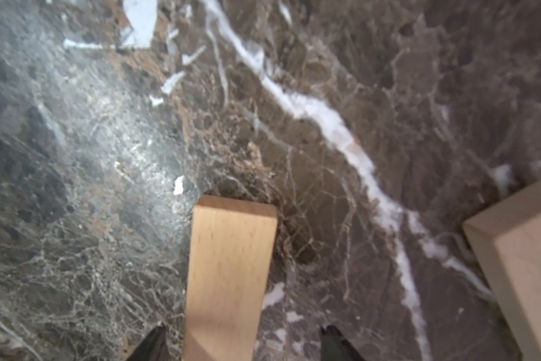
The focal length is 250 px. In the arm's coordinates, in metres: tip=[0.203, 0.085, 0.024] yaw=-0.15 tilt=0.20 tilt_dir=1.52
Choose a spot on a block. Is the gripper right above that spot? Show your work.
Block: at (229, 285)
Going straight down, the gripper lands at: (244, 338)
Error right in the picture ≈ -0.005 m
Error up in the picture ≈ 0.021 m
Picture right, in the arm's axes = (cos(yaw), sin(yaw)) = (cos(-0.15), sin(-0.15)) = (0.989, -0.149)
Picture up, in the arm's axes = (-sin(yaw), cos(yaw)) = (0.149, 0.989)
Move = error right * picture right + error up * picture up = -0.005 * (0.989, -0.149) + 0.021 * (0.149, 0.989) = (-0.002, 0.022) m
New position = tip + move = (0.203, 0.085) + (-0.002, 0.022) = (0.201, 0.107) m
Length of the move = sqrt((-0.002)^2 + 0.022^2) = 0.022 m
Lined up (within 0.02 m)? 0.022 >= 0.02, so no
